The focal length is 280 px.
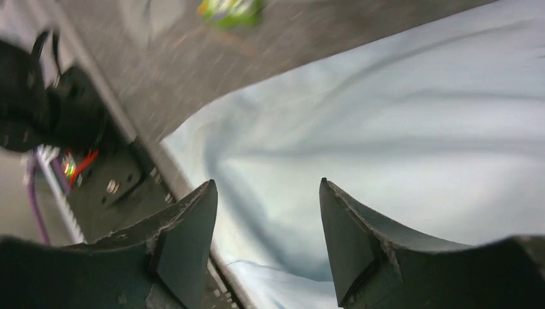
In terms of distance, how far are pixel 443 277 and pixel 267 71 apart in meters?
0.28

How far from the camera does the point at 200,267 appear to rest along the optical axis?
4.34 inches

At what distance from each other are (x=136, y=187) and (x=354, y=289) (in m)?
0.29

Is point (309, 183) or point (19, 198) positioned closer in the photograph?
point (309, 183)

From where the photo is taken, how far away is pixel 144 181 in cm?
31.3

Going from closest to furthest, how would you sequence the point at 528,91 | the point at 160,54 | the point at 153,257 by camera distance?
the point at 153,257
the point at 528,91
the point at 160,54

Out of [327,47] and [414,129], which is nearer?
[414,129]

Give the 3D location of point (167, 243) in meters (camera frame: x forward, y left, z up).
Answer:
(0.075, 0.028, -0.024)

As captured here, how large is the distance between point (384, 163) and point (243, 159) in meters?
0.14

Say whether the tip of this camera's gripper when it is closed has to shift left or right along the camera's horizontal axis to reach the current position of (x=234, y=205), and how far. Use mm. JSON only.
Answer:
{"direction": "left", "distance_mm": 36}

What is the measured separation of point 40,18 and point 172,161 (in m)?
0.31

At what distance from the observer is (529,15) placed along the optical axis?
25.2 cm

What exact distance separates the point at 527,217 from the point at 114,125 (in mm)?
421

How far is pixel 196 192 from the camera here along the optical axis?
0.12m

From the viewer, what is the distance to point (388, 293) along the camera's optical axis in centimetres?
6.2

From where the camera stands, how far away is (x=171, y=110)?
32.3 centimetres

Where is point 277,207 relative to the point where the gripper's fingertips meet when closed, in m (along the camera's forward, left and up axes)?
(0.125, -0.008, -0.035)

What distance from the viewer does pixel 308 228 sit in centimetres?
26.4

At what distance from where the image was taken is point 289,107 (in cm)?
29.0

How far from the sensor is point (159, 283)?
0.231 ft

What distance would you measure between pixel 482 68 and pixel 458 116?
53 mm

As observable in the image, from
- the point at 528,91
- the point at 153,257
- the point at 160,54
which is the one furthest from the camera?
the point at 160,54

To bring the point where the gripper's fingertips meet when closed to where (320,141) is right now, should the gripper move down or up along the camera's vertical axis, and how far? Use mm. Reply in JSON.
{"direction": "up", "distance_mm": 30}

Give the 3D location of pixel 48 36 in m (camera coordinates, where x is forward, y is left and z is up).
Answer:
(0.388, 0.313, 0.167)

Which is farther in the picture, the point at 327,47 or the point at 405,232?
the point at 327,47

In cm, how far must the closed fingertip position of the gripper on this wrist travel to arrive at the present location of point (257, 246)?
14.3

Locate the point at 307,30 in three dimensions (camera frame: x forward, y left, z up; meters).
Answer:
(0.301, -0.040, 0.135)
